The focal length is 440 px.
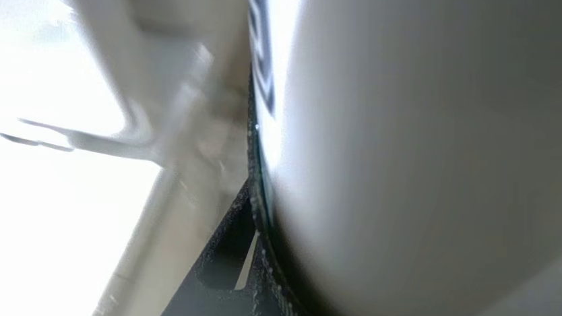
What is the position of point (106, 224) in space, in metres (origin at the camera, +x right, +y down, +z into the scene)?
(-0.099, 0.038, 0.257)

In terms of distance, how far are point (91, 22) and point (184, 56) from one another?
0.337 feet

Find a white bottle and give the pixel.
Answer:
(476, 147)

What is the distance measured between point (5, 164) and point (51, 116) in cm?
4.2

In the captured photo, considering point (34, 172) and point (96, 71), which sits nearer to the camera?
point (96, 71)

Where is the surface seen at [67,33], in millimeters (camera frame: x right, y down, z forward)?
(-92, -54, 203)

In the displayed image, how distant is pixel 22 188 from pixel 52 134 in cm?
3.5

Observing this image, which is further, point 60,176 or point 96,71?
point 60,176

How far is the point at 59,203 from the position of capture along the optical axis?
26.1cm

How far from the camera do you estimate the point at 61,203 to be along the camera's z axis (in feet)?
0.856

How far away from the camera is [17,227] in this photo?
0.836ft

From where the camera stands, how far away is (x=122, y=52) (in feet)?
0.688

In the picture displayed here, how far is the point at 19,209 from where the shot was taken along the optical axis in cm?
25.9

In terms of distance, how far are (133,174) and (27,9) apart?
0.103 meters

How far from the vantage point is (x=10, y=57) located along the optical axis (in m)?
0.227

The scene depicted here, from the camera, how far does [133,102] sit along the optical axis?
9.23 inches

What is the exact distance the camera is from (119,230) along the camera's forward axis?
256mm
